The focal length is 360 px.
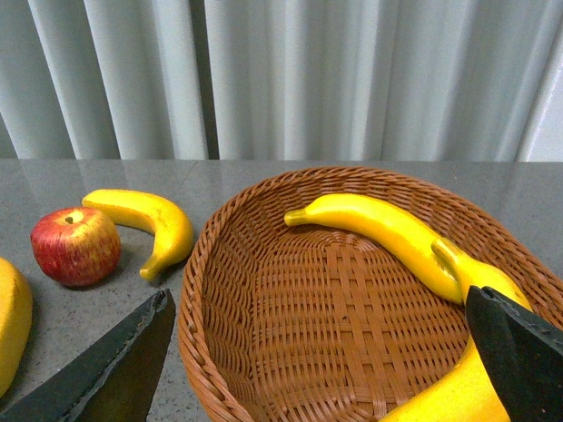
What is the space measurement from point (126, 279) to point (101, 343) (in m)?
0.294

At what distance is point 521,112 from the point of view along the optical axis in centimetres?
59.2

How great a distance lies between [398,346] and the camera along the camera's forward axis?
263mm

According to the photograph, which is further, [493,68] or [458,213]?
[493,68]

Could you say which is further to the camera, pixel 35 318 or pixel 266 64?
pixel 266 64

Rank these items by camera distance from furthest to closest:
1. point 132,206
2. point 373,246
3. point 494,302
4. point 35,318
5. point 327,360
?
point 132,206 → point 373,246 → point 35,318 → point 327,360 → point 494,302

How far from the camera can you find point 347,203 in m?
0.375

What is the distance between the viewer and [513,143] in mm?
620

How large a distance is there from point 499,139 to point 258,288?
53.9cm

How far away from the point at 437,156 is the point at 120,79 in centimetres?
54.6

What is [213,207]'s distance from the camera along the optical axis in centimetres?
47.4

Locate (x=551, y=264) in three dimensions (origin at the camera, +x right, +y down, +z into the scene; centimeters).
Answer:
(27.4, 5.4, 36.3)

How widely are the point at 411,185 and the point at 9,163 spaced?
653mm

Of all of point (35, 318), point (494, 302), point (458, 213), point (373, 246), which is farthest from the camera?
point (373, 246)

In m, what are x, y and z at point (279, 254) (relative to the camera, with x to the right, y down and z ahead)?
(-0.002, 0.043, 0.359)

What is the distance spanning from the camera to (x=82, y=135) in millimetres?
622

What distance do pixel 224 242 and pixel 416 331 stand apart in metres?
0.169

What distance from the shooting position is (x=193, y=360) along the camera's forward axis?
7.39 inches

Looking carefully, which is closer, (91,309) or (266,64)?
(91,309)

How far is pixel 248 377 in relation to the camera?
0.770 feet

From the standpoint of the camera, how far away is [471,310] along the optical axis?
0.321ft

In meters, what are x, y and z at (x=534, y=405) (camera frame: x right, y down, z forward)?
(0.055, 0.042, 0.077)
